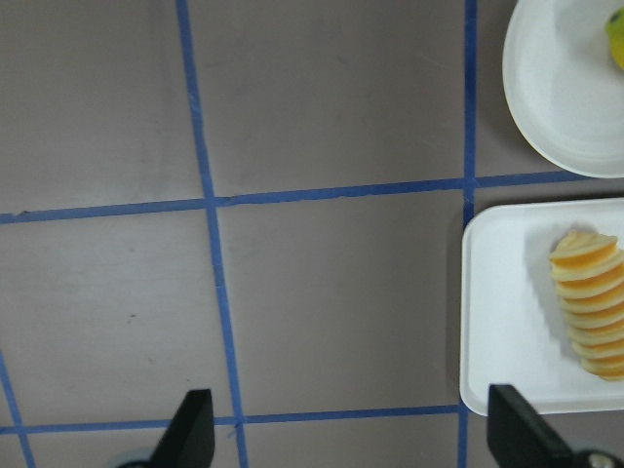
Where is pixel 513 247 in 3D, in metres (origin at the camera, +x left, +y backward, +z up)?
(-0.173, -0.394, -0.011)

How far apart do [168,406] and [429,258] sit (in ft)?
0.999

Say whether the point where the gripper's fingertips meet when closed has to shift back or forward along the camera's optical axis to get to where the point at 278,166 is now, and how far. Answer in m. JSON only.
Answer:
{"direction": "forward", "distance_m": 0.223}

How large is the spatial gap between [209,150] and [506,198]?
0.834ft

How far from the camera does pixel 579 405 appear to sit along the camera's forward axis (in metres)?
0.444

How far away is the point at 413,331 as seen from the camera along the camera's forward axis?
0.426 metres

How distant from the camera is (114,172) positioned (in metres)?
0.392

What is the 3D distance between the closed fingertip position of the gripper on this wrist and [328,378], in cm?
30.0

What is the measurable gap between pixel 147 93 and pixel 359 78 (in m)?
0.172

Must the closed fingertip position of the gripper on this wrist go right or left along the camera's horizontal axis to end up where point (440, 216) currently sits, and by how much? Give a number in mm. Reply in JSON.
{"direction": "right", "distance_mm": 97}

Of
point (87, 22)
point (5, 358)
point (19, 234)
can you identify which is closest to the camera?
point (87, 22)

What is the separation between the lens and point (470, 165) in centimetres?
37.5

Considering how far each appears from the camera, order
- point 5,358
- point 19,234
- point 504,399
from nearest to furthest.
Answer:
1. point 504,399
2. point 19,234
3. point 5,358

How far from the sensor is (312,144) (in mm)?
376

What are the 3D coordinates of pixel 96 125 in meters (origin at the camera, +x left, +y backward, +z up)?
(0.183, -0.380, 0.091)

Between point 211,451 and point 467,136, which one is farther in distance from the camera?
point 467,136

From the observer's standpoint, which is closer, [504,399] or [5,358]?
[504,399]

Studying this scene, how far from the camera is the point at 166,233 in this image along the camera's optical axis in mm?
407

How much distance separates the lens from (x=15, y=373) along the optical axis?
46.5cm

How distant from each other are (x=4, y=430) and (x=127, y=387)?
0.525ft

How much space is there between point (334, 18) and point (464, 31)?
9.9cm

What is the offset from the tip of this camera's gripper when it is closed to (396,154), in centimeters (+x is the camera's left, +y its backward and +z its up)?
(-5.6, -21.5, 12.3)

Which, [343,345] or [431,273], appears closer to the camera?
[431,273]

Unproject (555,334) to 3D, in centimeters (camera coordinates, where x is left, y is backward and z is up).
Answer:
(-22.4, -42.1, -9.4)

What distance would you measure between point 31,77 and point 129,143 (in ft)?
0.304

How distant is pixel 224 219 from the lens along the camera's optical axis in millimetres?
401

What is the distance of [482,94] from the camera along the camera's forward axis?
0.360m
